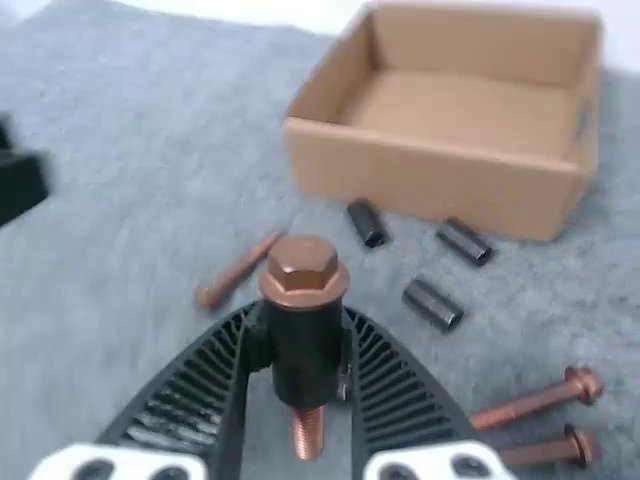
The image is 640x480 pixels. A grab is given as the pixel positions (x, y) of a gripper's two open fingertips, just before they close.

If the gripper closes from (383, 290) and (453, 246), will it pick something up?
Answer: No

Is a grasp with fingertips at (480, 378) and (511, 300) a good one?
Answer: No

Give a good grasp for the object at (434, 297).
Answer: [[409, 326], [450, 286]]

